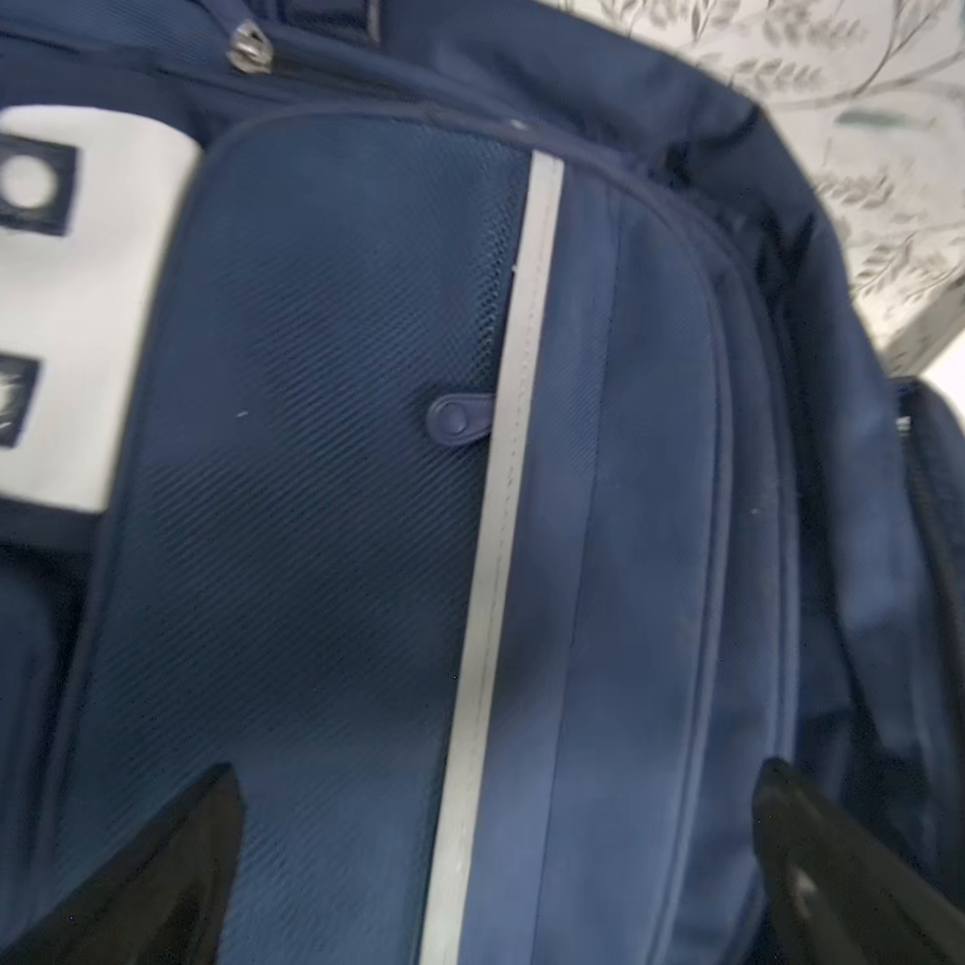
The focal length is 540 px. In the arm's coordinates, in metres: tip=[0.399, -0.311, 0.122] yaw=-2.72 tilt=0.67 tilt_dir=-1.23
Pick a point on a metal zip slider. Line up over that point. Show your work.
Metal zip slider: at (248, 55)
Spot straight below the gripper: (479, 736)
Offset right in the image ≈ -0.071 m
Offset up in the image ≈ 0.186 m
Image right, in the arm's axes = (cos(yaw), sin(yaw)) = (cos(-2.72), sin(-2.72)) = (-0.912, -0.409)
Image up, in the arm's axes = (-sin(yaw), cos(yaw)) = (0.409, -0.912)
Move = offset right · image right + offset up · image up = -0.071 · (-0.912, -0.409) + 0.186 · (0.409, -0.912) = (0.141, -0.141) m
New position = tip + move = (0.399, -0.311) + (0.141, -0.141) = (0.540, -0.452) m
Distance to move = √(0.141² + (-0.141)²) = 0.199 m
Lined up before moving (within 0.02 m)? 0.199 ≥ 0.02, so no
